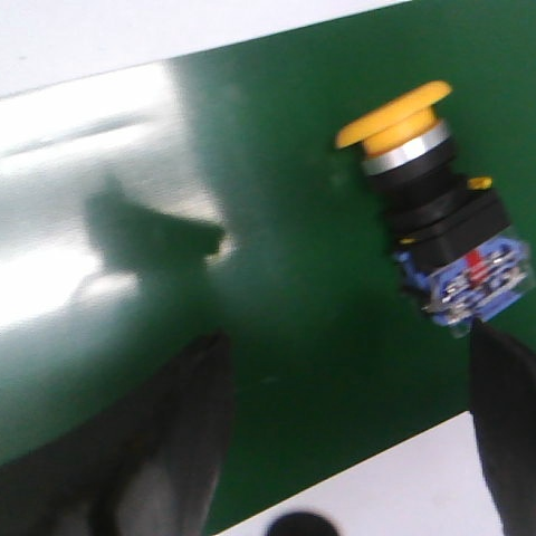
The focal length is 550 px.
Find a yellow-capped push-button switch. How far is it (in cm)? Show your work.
Location: (405, 117)
Edge pixels: (387, 104), (406, 140)
Apparent size = √((406 - 387)² + (140 - 104)²) = 41 px
Real size ≈ 1.2 cm
Distance from the camera = focal length · real size / apparent size = 550 · 1.2 / 41 = 16.1 cm
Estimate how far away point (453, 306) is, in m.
0.17
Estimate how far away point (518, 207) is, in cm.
19.6
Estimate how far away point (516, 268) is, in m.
0.18
